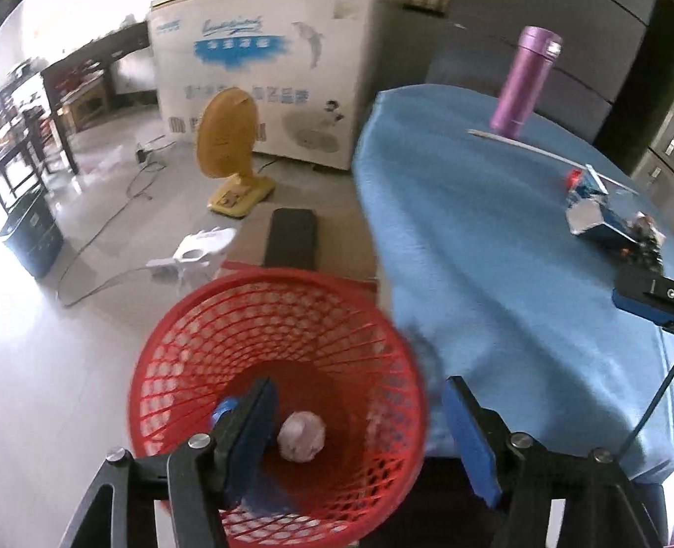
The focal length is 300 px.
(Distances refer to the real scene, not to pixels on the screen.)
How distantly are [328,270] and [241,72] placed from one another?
1.026 m

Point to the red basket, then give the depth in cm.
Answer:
(170,338), 22.7 cm

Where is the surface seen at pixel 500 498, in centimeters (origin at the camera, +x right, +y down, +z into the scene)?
(3.9, 5.4, 5.0)

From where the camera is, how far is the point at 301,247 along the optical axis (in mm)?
437

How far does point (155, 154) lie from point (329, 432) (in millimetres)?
1649

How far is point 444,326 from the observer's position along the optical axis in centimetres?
22.6

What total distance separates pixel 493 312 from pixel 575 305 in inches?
3.99

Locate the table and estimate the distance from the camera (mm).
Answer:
[483, 261], 226 mm

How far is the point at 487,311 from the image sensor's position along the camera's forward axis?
199 millimetres

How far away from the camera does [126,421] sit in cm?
59.7

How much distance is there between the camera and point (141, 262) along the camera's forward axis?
90.8 centimetres

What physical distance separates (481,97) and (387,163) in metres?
0.508

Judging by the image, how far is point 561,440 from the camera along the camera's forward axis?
0.499 ft

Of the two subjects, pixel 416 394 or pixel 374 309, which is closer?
pixel 416 394

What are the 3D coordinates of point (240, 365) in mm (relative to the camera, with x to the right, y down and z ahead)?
(-107, 98, 307)

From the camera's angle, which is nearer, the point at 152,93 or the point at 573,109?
the point at 573,109

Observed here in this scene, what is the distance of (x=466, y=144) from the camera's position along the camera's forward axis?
14.30 inches

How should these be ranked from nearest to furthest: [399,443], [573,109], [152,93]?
1. [399,443]
2. [573,109]
3. [152,93]

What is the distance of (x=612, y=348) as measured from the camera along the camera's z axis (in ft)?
0.604
